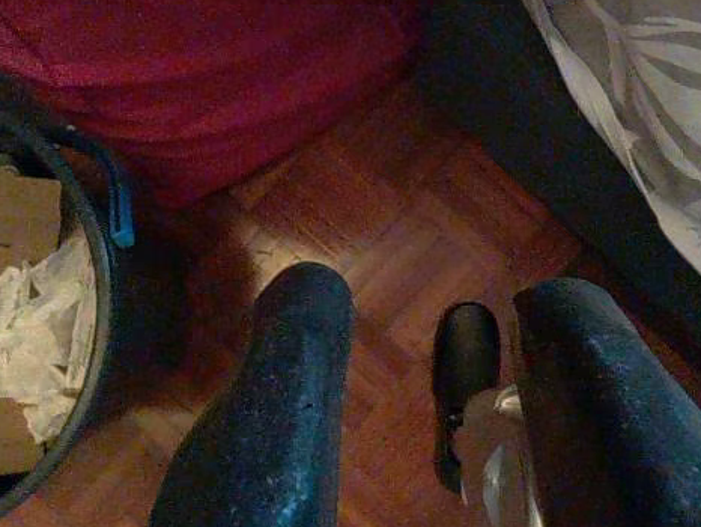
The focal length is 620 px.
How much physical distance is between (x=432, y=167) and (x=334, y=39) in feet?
0.670

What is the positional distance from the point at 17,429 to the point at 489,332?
1.478 feet

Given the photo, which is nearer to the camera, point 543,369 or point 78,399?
point 543,369

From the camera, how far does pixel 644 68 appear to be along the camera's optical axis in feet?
1.180

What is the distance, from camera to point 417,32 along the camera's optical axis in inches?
22.98

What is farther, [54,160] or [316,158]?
[316,158]

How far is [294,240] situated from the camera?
26.78 inches

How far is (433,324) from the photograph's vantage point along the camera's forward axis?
66.8 cm

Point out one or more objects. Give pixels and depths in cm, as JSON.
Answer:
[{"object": "reddish parquet floor", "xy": [354, 225], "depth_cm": 67.7}, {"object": "round black bin", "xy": [8, 347], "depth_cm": 55.8}]

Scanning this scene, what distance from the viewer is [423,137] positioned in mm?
679

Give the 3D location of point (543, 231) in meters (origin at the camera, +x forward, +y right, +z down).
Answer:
(0.667, 0.214, -0.036)

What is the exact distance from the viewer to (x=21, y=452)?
0.523 m

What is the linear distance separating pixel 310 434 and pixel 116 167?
44.3 centimetres

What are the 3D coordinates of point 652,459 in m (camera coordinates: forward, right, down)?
(0.059, 0.030, 0.020)

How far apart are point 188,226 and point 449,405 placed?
0.341m

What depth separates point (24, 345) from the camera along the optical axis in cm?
55.5

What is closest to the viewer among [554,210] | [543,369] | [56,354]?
[543,369]

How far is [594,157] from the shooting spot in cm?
47.9
